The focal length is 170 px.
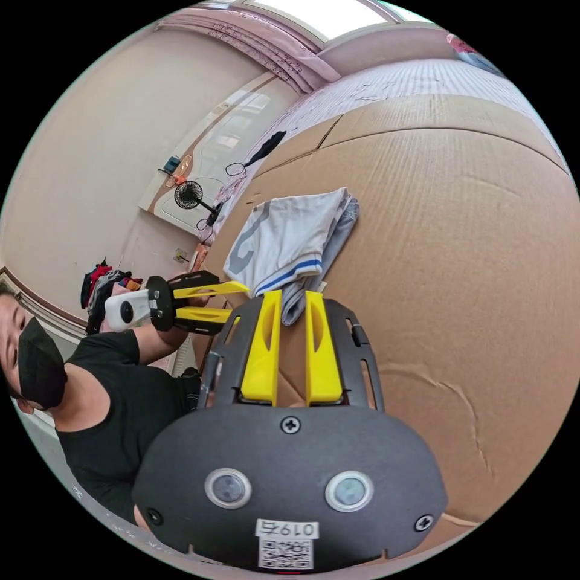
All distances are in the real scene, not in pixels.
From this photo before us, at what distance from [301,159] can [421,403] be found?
2.246 ft

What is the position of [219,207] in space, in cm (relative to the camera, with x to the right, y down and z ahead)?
(-52.8, -64.4, 109.5)

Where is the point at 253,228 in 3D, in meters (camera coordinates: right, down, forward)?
(-0.106, -0.190, 0.460)

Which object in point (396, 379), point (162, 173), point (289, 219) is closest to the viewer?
point (396, 379)

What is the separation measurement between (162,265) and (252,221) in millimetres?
1536

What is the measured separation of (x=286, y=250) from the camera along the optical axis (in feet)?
0.920

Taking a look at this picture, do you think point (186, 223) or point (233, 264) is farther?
point (186, 223)

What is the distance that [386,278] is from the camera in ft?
0.598

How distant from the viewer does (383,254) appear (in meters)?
0.195

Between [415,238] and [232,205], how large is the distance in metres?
1.053

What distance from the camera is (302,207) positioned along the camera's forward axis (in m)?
0.297

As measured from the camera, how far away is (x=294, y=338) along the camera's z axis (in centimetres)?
25.1

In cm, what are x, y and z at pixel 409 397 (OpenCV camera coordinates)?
(11.6, 9.9, 12.2)

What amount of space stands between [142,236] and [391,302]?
77.30 inches

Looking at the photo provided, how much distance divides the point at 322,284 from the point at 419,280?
0.130 m

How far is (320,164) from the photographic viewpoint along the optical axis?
0.381 metres

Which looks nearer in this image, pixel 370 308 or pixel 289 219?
pixel 370 308

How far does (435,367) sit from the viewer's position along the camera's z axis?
0.382 feet

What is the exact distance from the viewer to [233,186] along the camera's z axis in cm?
114.5

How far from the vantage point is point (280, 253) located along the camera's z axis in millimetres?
289

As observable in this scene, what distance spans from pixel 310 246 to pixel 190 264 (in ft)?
4.459

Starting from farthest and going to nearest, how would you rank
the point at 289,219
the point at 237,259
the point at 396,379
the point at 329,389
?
the point at 237,259 > the point at 289,219 > the point at 396,379 > the point at 329,389

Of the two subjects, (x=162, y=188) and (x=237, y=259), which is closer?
(x=237, y=259)
